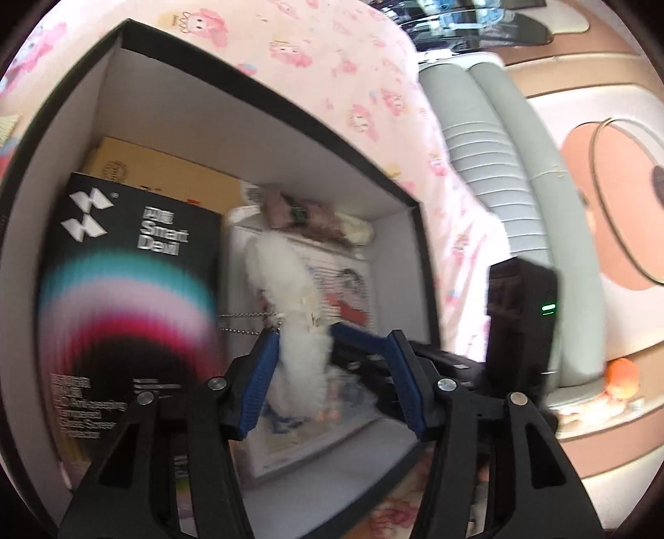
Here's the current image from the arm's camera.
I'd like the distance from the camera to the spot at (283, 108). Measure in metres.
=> Roughly 0.115 metres.
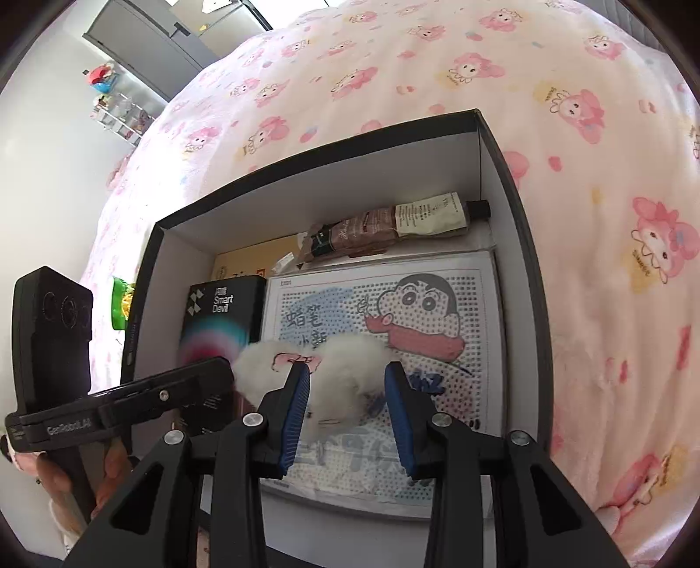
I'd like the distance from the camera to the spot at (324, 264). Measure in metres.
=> Roughly 0.176 metres.
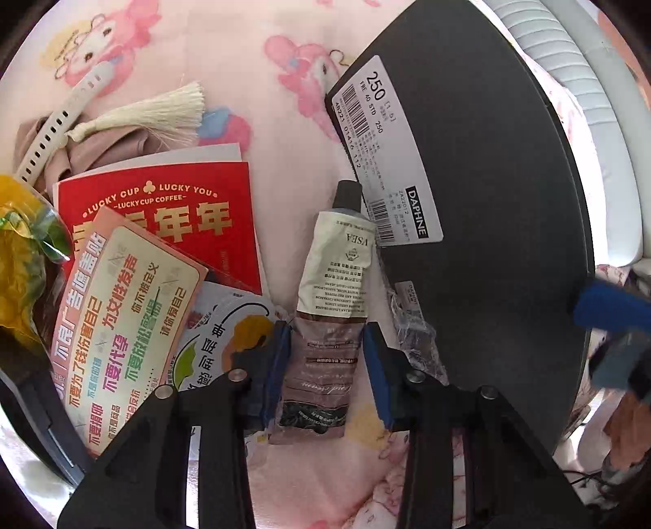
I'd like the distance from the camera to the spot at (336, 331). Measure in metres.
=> Roughly 0.113 metres.
